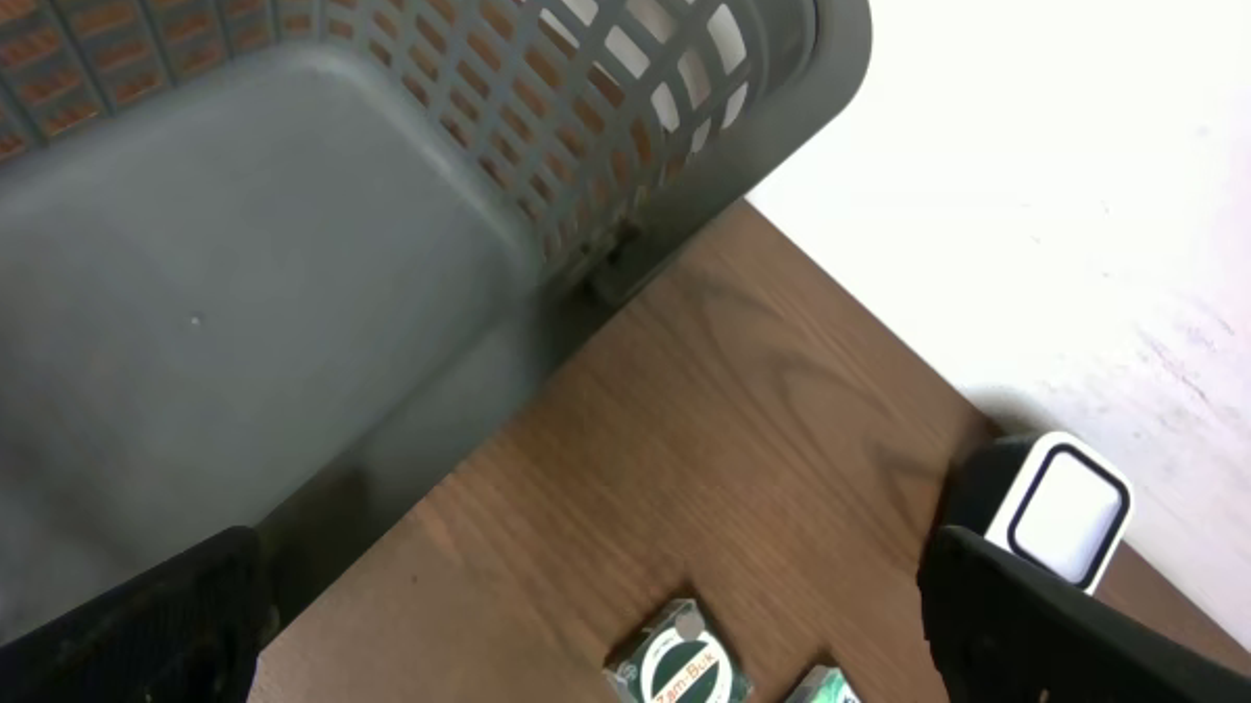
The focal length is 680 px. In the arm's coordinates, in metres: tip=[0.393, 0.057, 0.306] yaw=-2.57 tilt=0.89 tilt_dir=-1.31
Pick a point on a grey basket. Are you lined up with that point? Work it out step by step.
Grey basket: at (295, 163)
Where the gripper would land, going straight down: (380, 589)
Gap right in the image ≈ -0.078 m
Gap up in the image ≈ 0.227 m
Image right, in the arm's axes = (cos(yaw), sin(yaw)) = (cos(-2.57), sin(-2.57)) = (-0.841, -0.541)
Image up, in the arm's axes = (-sin(yaw), cos(yaw)) = (0.541, -0.841)
Move = gap right · image right + gap up · image up = -0.078 · (-0.841, -0.541) + 0.227 · (0.541, -0.841) = (0.188, -0.149) m
New position = tip + move = (0.393, 0.057) + (0.188, -0.149) = (0.581, -0.092) m
Length of the move = √(0.188² + (-0.149)²) = 0.240 m
Lined up (within 0.02 m)? 0.240 ≥ 0.02, so no
